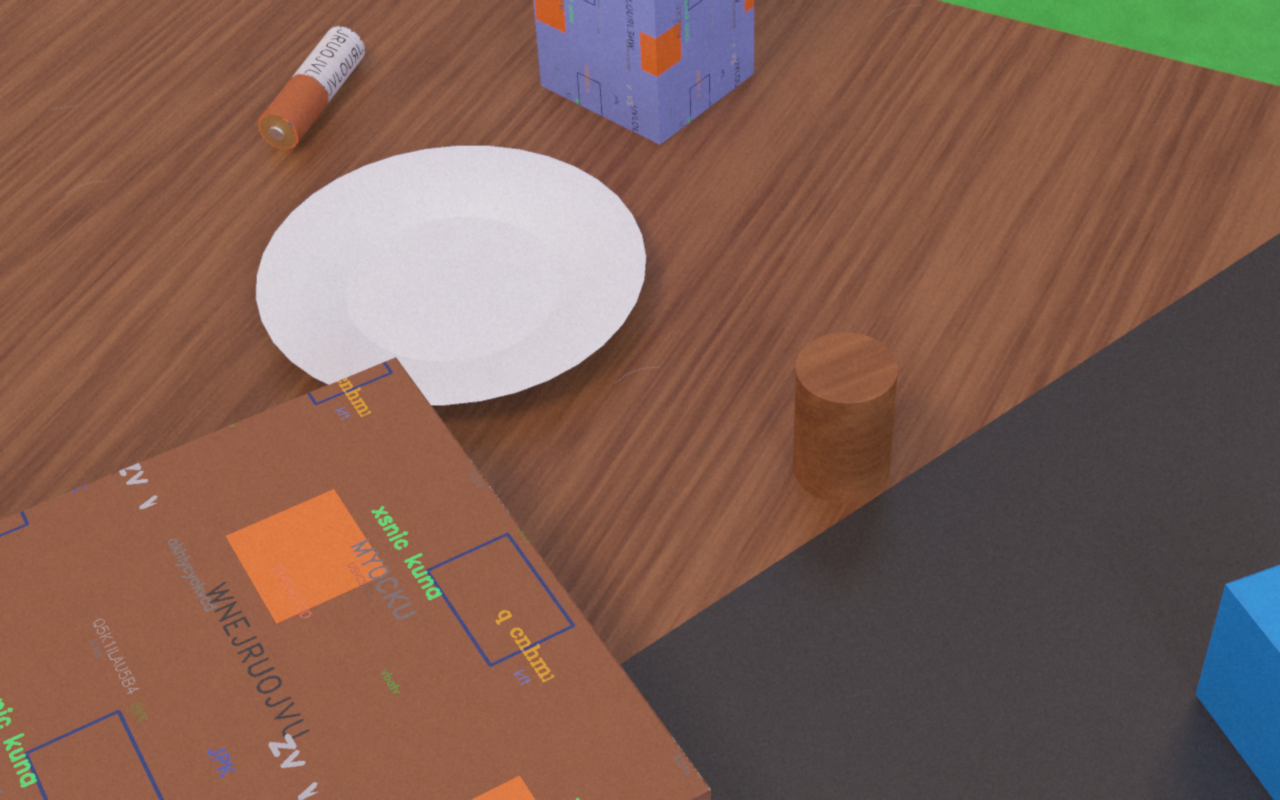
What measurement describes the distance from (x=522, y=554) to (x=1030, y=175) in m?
0.31

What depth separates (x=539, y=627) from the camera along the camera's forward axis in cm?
57.2

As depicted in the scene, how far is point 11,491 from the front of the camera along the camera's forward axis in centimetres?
69.2

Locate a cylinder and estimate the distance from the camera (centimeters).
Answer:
(844,416), 64.3 centimeters

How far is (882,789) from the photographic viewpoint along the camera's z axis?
0.59m

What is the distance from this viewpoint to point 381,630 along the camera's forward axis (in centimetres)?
57.3

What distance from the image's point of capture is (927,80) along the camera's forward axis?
2.754 ft

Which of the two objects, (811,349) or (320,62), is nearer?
(811,349)

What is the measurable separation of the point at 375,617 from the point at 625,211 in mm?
243

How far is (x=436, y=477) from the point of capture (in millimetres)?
615

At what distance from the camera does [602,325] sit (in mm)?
720

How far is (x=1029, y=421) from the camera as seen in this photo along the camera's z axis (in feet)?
2.28

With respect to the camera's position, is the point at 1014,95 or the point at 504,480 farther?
the point at 1014,95

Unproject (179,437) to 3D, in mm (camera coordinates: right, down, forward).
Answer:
(-165, 13, 707)

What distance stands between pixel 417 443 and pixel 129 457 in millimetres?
134

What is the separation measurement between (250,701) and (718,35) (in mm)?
374

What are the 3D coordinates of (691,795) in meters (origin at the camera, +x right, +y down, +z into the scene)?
(0.014, 0.106, 0.530)

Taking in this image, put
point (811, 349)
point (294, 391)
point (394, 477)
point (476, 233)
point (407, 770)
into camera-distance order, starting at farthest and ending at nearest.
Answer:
point (476, 233)
point (294, 391)
point (811, 349)
point (394, 477)
point (407, 770)
